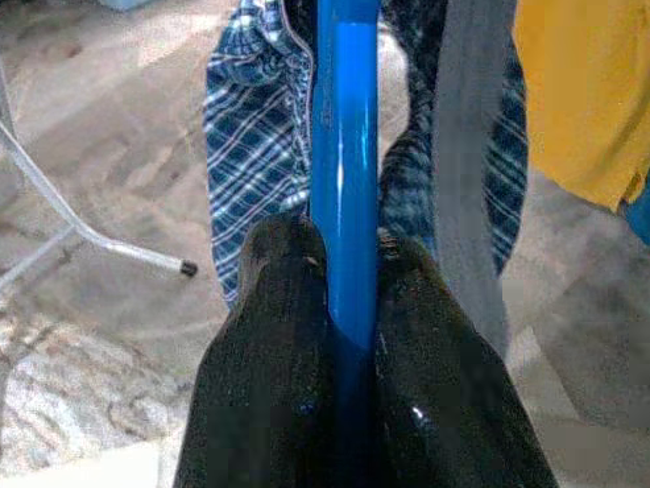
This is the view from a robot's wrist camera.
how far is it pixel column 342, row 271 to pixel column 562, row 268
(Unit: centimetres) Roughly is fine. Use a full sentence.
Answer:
A string stretched from pixel column 342, row 271 to pixel column 562, row 268 would measure 104 cm.
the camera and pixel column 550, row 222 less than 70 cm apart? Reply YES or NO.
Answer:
NO
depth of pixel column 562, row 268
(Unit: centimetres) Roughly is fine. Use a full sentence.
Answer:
The camera sees pixel column 562, row 268 at a depth of 101 cm.
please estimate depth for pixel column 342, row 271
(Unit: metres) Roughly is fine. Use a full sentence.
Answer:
From where the picture was taken, pixel column 342, row 271 is about 0.07 m away.
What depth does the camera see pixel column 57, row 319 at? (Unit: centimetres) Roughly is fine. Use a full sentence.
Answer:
The distance from the camera to pixel column 57, row 319 is 98 cm.
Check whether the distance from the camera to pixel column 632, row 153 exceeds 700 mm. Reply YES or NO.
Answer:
YES
